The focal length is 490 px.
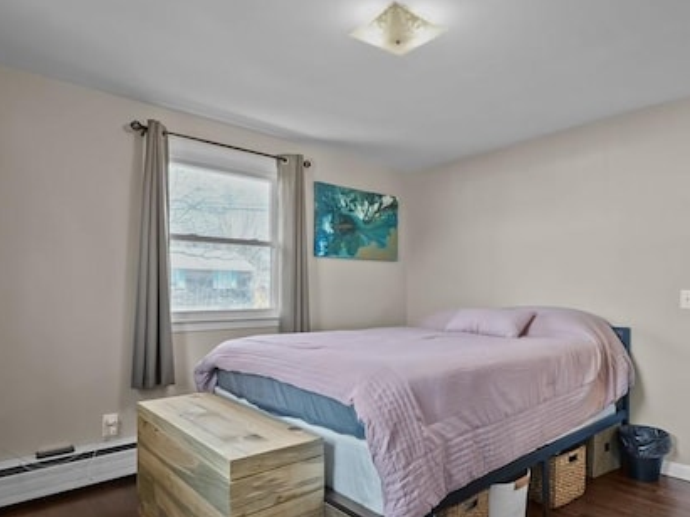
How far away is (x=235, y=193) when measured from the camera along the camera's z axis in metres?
3.65

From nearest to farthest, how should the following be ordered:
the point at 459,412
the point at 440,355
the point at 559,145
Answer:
the point at 459,412
the point at 440,355
the point at 559,145

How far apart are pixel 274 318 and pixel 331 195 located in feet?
3.58

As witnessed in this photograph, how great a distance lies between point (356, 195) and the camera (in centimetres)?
421

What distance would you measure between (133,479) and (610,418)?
2842mm

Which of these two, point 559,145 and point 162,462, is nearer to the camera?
point 162,462

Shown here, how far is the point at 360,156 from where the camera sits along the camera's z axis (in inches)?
164

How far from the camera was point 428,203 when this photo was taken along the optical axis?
4.41 metres

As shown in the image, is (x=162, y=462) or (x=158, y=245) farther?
(x=158, y=245)

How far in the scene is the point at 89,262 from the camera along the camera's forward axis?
3.01 m

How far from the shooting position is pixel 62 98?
2.98 metres

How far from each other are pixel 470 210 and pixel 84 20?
9.16 ft

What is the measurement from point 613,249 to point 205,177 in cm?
276

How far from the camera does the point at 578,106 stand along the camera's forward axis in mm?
2916

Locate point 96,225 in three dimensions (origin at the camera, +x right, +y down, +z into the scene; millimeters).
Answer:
(-1400, -172, 3046)

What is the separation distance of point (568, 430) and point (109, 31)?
111 inches

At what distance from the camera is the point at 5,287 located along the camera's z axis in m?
2.76

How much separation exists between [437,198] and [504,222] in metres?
0.78

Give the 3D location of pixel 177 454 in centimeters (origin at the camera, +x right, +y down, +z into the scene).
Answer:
(-63, 75, 191)

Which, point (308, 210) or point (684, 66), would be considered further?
point (308, 210)

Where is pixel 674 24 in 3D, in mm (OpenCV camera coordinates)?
(1406, -997, 2002)

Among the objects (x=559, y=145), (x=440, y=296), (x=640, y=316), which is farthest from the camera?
(x=440, y=296)

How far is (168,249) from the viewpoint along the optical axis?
3158 mm
